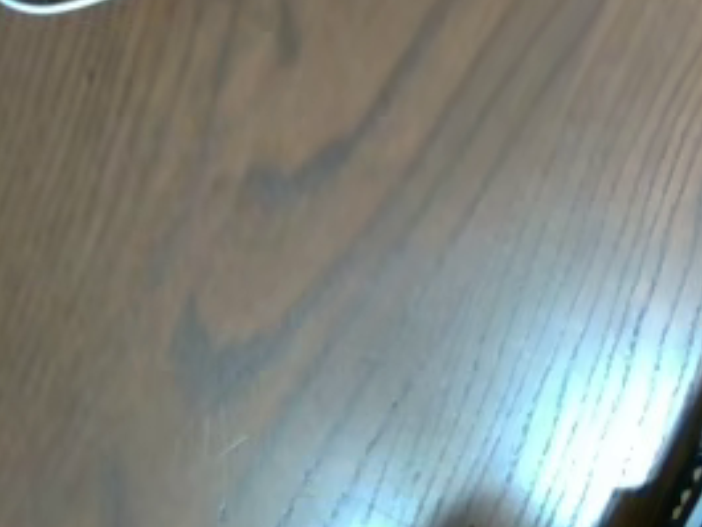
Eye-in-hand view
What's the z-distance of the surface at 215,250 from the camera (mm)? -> 330
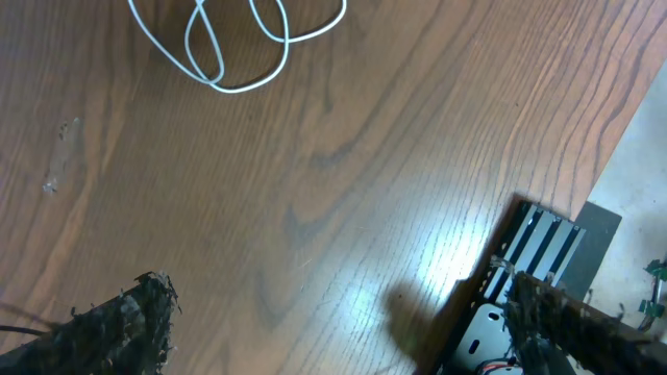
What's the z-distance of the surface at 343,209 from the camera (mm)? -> 335
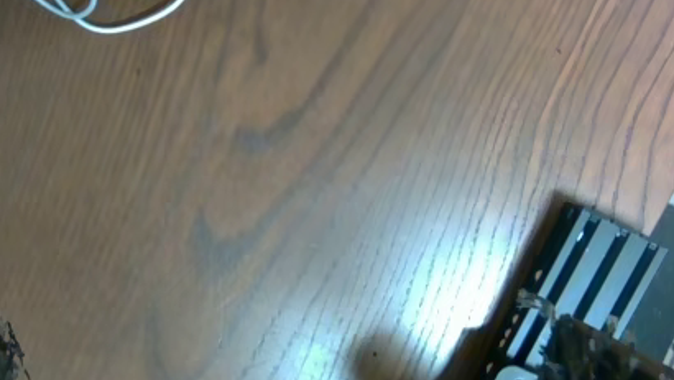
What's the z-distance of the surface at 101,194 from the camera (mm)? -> 317
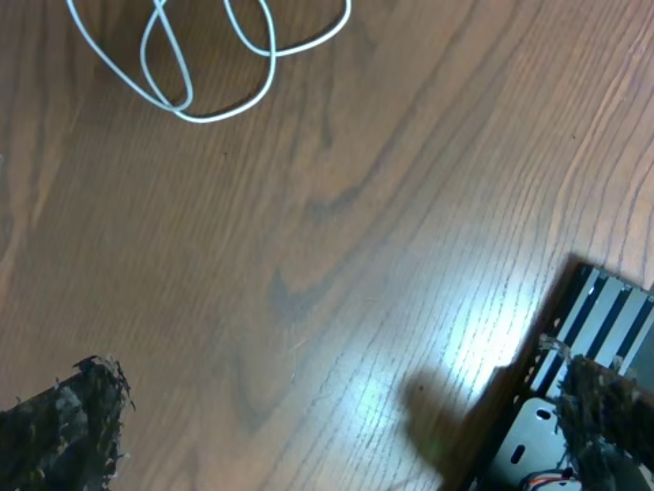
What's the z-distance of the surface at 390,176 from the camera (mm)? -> 327
